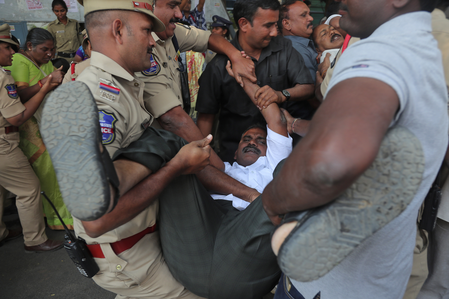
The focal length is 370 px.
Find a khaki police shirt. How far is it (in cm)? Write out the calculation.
Location: (117, 129)
Endpoints: (109, 58), (124, 237)
Size in the image = sqrt((124 - 109)**2 + (237 - 58)**2) = 180 px
True size ~ 54.0 cm
Depth = focal length * true size / size in the image = 370 * 54.0 / 180 = 111.0 cm
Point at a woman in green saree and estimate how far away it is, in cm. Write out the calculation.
Location: (30, 134)
Endpoints: (30, 30), (53, 228)
Size in the image = sqrt((53 - 30)**2 + (228 - 30)**2) = 199 px
True size ~ 127.7 cm
Depth = focal length * true size / size in the image = 370 * 127.7 / 199 = 237.4 cm
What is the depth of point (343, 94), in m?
0.626
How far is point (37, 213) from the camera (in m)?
2.222
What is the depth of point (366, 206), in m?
0.648
